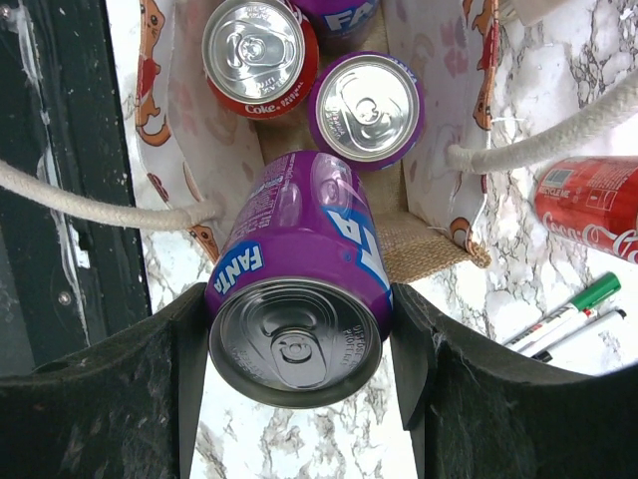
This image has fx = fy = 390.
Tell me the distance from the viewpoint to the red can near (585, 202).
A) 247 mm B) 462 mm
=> A
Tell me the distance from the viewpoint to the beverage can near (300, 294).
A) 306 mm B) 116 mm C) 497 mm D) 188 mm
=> B
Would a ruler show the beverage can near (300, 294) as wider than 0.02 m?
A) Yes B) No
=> A
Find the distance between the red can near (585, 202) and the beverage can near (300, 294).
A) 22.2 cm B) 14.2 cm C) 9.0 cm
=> A
